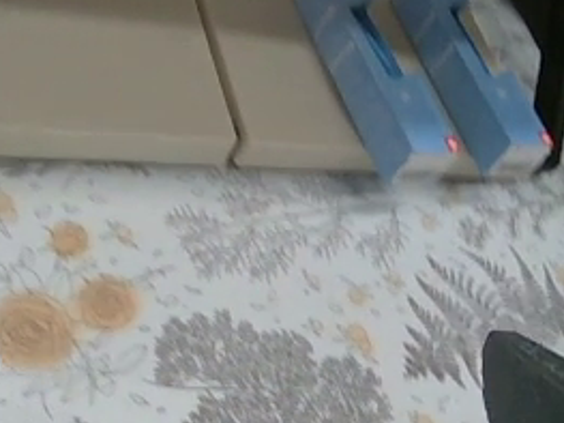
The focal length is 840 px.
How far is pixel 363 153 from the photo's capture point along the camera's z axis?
20.04 inches

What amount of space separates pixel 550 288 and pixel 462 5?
201 mm

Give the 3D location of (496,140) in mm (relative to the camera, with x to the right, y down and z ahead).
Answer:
(132, -43, 527)

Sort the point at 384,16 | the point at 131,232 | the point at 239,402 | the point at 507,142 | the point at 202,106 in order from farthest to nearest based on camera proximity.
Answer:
the point at 384,16
the point at 507,142
the point at 202,106
the point at 131,232
the point at 239,402

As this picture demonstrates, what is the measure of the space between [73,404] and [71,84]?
16.7cm

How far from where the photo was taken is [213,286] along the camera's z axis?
0.440 m

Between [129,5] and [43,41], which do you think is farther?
[129,5]

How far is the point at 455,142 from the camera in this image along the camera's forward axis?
0.491 metres

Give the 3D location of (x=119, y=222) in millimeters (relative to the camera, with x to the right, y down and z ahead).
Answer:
(-85, 6, 436)

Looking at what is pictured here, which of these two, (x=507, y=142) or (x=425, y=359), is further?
(x=507, y=142)

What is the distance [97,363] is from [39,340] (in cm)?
2.9

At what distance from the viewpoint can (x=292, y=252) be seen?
47.7 cm

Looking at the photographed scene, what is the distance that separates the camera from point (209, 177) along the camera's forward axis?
0.480 meters

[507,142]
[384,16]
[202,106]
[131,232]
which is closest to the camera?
[131,232]

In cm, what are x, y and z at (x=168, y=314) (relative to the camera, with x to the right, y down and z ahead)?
(-5.7, 5.2, 41.9)

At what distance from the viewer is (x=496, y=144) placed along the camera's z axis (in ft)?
1.730

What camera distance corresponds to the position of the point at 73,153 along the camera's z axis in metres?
0.432

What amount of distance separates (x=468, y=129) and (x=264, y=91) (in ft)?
0.455

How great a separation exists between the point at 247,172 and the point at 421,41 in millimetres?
174

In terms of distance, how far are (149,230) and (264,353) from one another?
88 millimetres

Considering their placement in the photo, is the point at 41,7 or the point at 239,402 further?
the point at 41,7

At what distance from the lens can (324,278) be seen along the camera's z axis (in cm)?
47.7

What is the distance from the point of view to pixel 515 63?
685mm
